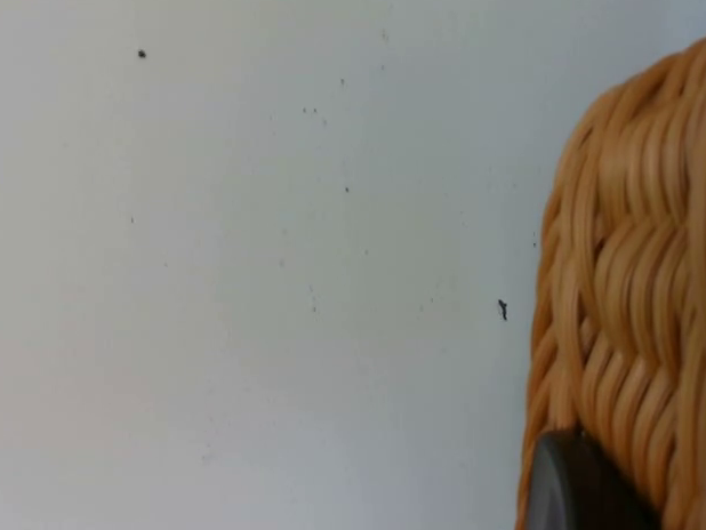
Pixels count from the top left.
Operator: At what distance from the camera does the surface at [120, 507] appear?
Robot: Approx. 23.3 centimeters
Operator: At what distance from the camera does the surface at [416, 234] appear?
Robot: Approx. 27.2 centimeters
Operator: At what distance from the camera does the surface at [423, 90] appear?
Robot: Approx. 27.6 centimeters
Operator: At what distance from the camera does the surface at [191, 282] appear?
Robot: Approx. 24.1 centimeters
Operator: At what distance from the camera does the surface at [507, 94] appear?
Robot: Approx. 29.0 centimeters
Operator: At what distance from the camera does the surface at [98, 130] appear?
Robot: Approx. 22.5 centimeters
